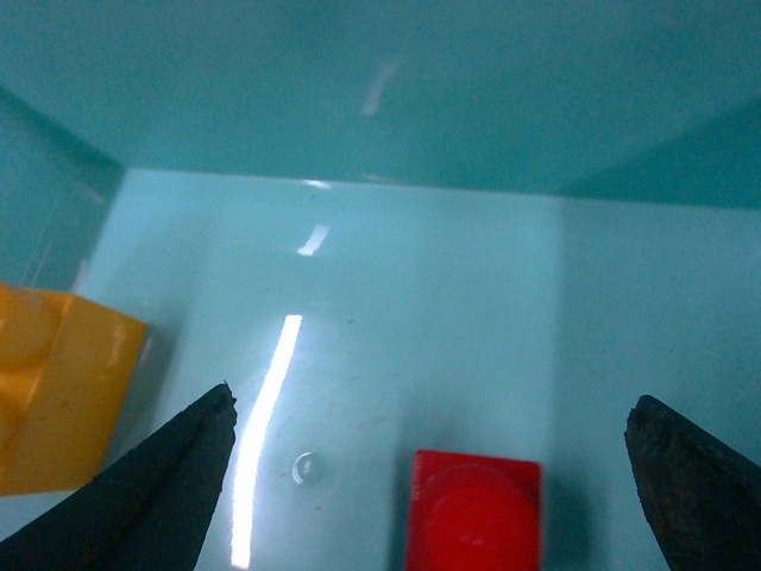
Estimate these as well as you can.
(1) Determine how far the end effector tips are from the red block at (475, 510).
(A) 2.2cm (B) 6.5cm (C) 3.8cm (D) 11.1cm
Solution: (A) 2.2cm
